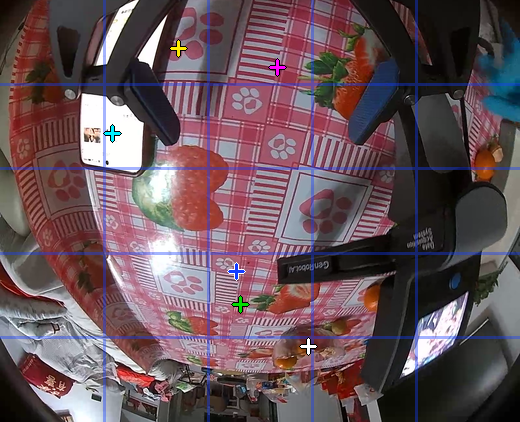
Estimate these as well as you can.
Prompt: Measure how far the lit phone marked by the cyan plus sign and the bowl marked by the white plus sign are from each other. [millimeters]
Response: 343

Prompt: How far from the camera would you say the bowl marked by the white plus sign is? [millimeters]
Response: 233

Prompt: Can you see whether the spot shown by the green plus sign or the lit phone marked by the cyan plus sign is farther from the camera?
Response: spot shown by the green plus sign

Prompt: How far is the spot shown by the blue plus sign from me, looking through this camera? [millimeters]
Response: 197

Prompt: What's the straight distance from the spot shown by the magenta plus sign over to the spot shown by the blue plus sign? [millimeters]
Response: 187

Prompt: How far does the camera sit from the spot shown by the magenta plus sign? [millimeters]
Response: 110

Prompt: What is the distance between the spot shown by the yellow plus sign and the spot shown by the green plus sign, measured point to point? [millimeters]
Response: 271

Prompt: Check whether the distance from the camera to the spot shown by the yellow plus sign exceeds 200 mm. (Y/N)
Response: N

